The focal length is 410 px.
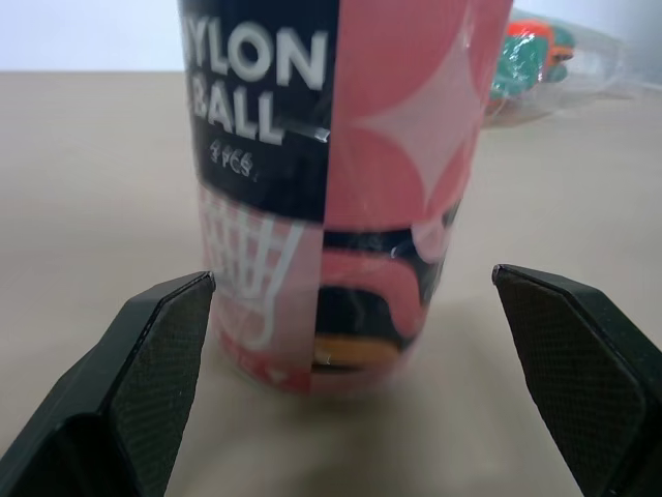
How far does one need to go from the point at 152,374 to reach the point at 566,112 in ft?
1.615

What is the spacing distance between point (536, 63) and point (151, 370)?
428 millimetres

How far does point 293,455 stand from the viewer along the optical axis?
87 millimetres

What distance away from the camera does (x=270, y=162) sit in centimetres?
7.9

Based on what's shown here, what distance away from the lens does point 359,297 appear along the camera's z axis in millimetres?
94

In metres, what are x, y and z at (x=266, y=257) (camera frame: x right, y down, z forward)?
(-0.015, 0.002, 0.091)

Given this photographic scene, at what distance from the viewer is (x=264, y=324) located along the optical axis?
0.101m

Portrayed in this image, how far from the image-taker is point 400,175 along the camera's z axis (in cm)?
8.0

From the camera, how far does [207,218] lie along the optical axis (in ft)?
0.327

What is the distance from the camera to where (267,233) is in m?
0.087

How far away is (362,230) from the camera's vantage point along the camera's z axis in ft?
0.277

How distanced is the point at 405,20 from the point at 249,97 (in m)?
0.030

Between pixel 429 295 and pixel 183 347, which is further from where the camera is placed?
pixel 429 295

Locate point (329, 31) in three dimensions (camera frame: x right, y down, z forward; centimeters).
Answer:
(0.0, -3.4, 6.4)

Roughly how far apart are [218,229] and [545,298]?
72mm

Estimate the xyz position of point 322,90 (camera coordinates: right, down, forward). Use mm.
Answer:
(-2, -27, 69)

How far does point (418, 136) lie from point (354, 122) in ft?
0.044

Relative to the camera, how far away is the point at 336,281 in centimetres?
9.1

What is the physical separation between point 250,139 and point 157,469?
2.37 inches

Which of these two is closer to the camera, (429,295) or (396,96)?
(396,96)
